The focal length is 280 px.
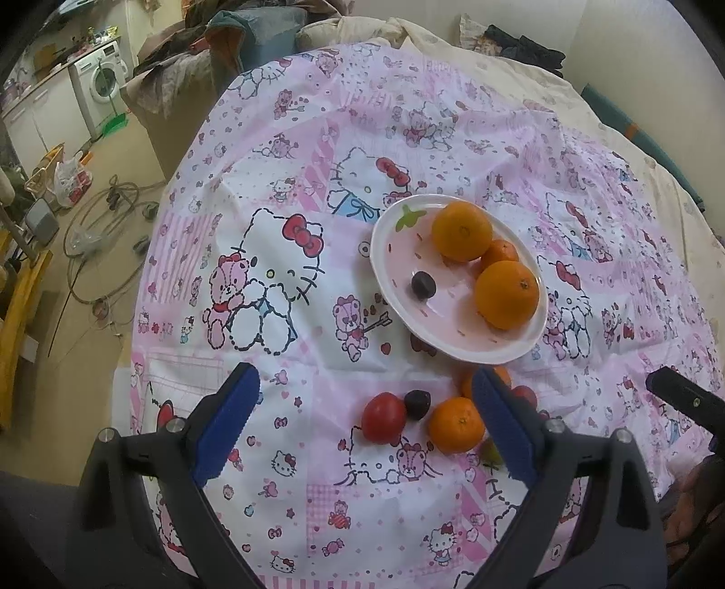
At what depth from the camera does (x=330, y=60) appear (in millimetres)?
374

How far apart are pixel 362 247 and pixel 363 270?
1.02 inches

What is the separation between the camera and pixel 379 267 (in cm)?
23.7

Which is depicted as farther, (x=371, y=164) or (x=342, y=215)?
(x=371, y=164)

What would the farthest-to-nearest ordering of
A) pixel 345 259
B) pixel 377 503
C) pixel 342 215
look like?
1. pixel 342 215
2. pixel 345 259
3. pixel 377 503

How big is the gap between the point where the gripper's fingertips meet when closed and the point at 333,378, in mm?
84

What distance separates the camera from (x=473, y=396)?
0.353 ft

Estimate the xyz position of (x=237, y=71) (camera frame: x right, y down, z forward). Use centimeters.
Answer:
(-18.4, -31.8, 28.1)

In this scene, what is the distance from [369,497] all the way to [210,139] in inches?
15.70

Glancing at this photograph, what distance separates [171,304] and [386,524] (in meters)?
0.263

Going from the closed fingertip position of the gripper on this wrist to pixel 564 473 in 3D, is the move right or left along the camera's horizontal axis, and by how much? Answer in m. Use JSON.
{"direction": "right", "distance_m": 0.050}

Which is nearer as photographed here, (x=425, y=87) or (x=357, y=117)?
(x=357, y=117)

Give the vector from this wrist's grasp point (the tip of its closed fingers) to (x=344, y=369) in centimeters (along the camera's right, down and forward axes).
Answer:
(-1.5, 2.6, 7.9)

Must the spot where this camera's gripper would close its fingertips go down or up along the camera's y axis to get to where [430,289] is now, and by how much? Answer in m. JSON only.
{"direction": "up", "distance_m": 0.036}

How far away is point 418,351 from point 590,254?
0.334 m

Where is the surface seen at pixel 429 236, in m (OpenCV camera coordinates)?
(0.072, -0.060, 0.298)

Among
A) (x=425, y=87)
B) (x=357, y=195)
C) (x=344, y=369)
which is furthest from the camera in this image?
(x=425, y=87)

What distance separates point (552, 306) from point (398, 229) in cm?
19.6

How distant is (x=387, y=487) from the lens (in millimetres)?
162

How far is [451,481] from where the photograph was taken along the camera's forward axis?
0.170 meters

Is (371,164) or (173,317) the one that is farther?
(371,164)

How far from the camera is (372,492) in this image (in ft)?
0.519

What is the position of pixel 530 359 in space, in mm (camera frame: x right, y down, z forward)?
(162, 67, 233)

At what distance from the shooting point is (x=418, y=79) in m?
0.455

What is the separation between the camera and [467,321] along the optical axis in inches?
9.89

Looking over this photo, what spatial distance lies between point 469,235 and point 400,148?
0.189m

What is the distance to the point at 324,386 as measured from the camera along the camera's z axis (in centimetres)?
19.9
